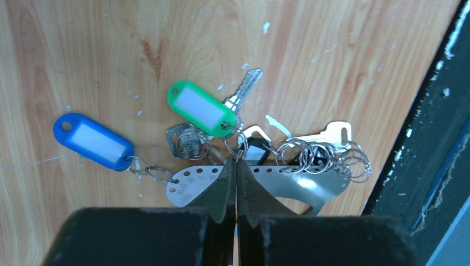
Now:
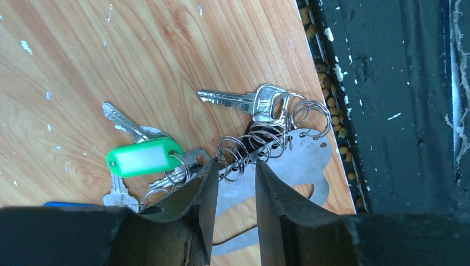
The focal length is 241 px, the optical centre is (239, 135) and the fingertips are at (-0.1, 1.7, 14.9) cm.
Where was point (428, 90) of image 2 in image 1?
[423, 187]
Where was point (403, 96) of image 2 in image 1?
[412, 184]
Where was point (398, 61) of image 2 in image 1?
[423, 163]
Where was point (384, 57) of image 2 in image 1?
[420, 158]
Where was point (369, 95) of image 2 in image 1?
[401, 175]
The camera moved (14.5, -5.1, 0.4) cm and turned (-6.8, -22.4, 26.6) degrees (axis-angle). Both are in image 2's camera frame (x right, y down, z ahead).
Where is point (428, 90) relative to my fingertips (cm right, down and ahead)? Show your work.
In image 1: (423, 187)
Lens distortion: small
Without the rotation = (423, 187) rotated by (6.8, 22.4, -26.6) degrees = (651, 10)
Parallax in x = 651 − 428 = 223 px
Pixels from centre = 651 − 239 = 412 px
Depth = (focal length × move right − pixels from centre × move ahead) / parallax = (241 × 14.5 − 412 × 0.4) / 223 = (3494.5 − 164.8) / 223 = 3329.7 / 223 = 14.9 cm
Right of the camera ≈ 11.9 cm
Down from the camera ≈ -2.8 cm
Offset = (right, down, depth) − fingertips = (11.9, -2.8, 14.9) − (-0.1, 1.7, 14.9) = (12.0, -4.5, 0.0) cm
Between the fingers? no
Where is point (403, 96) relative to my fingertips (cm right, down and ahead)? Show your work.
In image 1: (412, 184)
Lens distortion: small
Without the rotation = (412, 184) rotated by (6.8, 22.4, -26.6) degrees = (623, 17)
Parallax in x = 623 − 403 = 220 px
Pixels from centre = 623 − 239 = 384 px
Depth = (focal length × move right − pixels from centre × move ahead) / parallax = (241 × 14.5 − 384 × 0.4) / 220 = (3494.5 − 153.6) / 220 = 3340.9 / 220 = 15.2 cm
Right of the camera ≈ 10.5 cm
Down from the camera ≈ -2.5 cm
Offset = (right, down, depth) − fingertips = (10.5, -2.5, 15.2) − (-0.1, 1.7, 14.9) = (10.6, -4.2, 0.3) cm
Between the fingers? no
